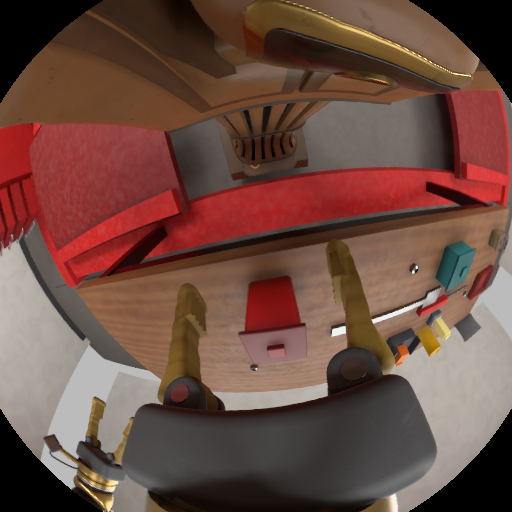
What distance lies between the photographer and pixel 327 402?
0.030 m

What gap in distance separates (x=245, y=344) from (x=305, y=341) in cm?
9.4

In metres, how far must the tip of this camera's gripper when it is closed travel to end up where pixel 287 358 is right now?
0.227

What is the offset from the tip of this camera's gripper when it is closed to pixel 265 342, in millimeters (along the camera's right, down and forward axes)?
(10, 116, 119)

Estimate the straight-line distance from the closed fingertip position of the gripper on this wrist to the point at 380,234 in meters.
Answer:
0.311

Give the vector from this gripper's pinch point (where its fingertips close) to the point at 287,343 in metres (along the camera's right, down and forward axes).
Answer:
(0.045, 0.120, 0.120)

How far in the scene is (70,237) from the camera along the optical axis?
0.907 m

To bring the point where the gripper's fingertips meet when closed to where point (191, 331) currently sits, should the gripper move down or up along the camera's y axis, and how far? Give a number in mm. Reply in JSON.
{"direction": "down", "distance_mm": 29}

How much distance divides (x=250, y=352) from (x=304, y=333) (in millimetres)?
98

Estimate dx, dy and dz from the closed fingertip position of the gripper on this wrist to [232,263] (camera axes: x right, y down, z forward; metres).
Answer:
(-0.050, -0.002, 0.212)

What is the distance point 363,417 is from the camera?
22 millimetres

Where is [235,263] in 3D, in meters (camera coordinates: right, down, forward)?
(-0.040, 0.015, 0.346)

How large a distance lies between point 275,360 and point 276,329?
0.094 m

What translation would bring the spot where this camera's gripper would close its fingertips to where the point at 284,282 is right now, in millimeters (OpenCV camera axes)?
(50, 34, 202)

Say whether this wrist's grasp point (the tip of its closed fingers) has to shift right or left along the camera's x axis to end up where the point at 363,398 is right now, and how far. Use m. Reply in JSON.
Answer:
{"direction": "right", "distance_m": 0.020}

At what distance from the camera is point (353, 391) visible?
0.099ft

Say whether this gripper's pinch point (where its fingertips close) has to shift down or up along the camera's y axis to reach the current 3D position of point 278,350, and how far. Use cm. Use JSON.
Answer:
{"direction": "down", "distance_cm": 12.9}

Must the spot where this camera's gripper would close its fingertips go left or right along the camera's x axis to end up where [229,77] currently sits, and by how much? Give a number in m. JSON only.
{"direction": "left", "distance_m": 0.021}

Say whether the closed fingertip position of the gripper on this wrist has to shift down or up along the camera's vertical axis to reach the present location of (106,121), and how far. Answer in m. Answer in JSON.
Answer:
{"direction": "up", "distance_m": 0.115}

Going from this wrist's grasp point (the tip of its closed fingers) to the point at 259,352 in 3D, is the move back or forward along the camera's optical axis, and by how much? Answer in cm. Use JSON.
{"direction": "forward", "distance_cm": 13.5}
